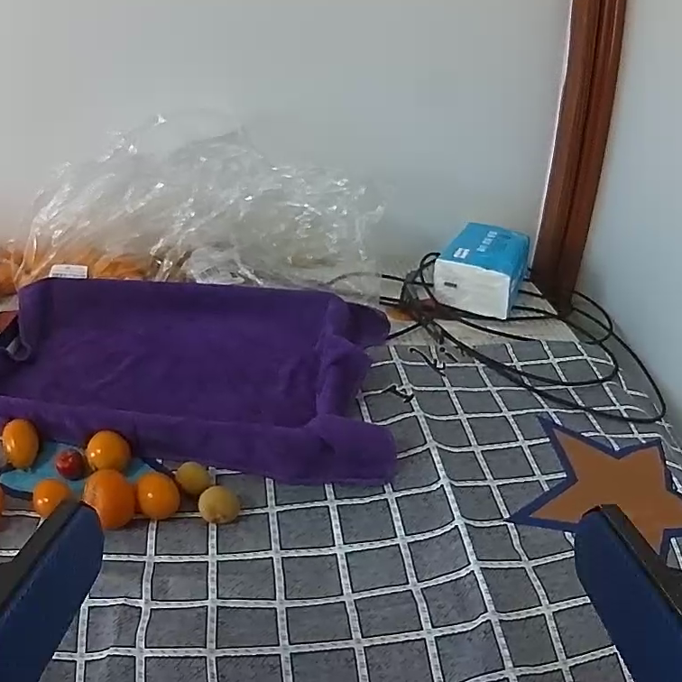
object width the blue-white box located at x=481, y=267 = 96 mm
depth at the purple towel located at x=230, y=377 = 495 mm
